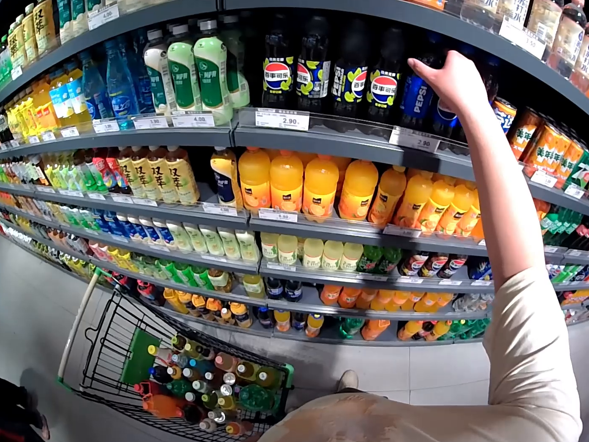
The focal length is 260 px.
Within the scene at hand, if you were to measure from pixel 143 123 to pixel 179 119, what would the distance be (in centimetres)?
10.6

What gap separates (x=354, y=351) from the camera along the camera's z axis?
149.3 cm

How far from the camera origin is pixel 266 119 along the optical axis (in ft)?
1.507

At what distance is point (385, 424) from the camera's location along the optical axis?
26.4 cm

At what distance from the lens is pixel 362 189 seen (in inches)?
23.91

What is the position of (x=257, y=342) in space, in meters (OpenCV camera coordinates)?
(-0.247, 0.765, 1.506)

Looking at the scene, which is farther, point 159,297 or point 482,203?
point 159,297

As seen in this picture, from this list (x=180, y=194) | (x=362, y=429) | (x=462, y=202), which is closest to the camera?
(x=362, y=429)

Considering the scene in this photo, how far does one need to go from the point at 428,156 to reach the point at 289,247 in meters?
0.517

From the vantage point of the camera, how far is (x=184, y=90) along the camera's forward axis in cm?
44.1

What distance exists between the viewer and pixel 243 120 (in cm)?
50.4

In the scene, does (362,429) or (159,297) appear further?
(159,297)

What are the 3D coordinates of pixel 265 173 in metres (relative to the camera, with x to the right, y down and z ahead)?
(-0.072, -0.113, 0.620)

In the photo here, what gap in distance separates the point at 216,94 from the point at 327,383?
1.506 m

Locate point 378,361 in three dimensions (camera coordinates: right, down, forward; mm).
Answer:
(519, 901, 1427)

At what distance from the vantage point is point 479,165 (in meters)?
0.288

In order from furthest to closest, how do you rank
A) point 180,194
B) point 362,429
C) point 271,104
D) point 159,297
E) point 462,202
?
1. point 159,297
2. point 180,194
3. point 462,202
4. point 271,104
5. point 362,429

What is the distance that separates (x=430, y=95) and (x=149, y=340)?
1.270 m

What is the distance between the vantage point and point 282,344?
1476 millimetres

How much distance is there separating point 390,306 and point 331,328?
1.645 feet

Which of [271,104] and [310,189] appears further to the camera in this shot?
[310,189]

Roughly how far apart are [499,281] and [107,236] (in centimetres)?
136.8

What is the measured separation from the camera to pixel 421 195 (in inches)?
22.39
